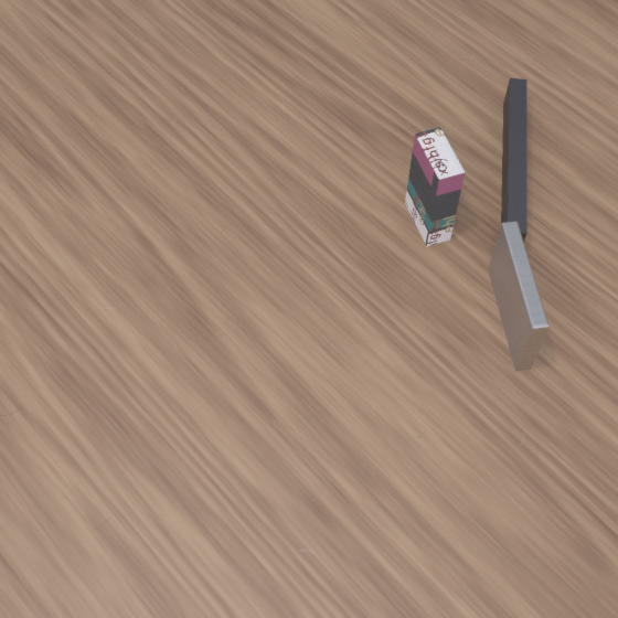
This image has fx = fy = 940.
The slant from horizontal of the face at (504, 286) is 90 deg.
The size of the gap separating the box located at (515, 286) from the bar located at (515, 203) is 0.3in.
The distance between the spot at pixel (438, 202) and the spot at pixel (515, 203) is 1.8in.
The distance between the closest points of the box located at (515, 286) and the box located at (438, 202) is 1.0in.
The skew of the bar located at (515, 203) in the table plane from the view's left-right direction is 83 deg.
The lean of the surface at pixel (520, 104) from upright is 90 deg.
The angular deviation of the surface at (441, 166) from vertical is 89 deg.
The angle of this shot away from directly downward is 31 deg.
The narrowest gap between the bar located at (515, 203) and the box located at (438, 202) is 1.0in.
